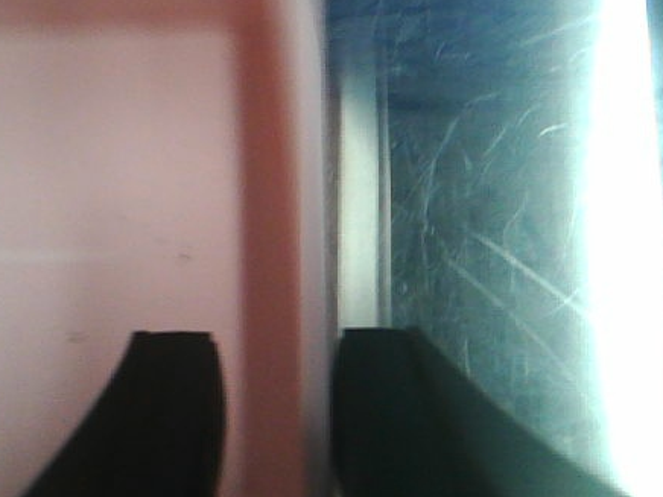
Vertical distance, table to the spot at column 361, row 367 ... 12.0 centimeters
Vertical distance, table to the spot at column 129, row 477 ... 14.4 centimeters
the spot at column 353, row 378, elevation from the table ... 12.3 centimeters
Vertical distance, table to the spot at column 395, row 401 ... 12.6 centimeters
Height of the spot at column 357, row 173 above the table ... 0.0 centimeters
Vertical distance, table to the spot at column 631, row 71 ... 0.0 centimeters
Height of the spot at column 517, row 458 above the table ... 13.4 centimeters
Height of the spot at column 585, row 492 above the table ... 14.0 centimeters
